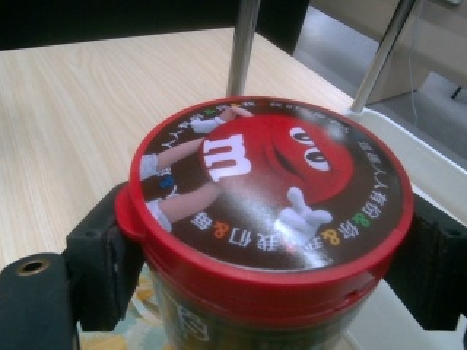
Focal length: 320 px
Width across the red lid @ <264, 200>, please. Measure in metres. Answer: Around 0.06 m, I'd say.
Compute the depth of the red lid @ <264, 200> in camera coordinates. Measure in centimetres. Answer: That's 7 cm.
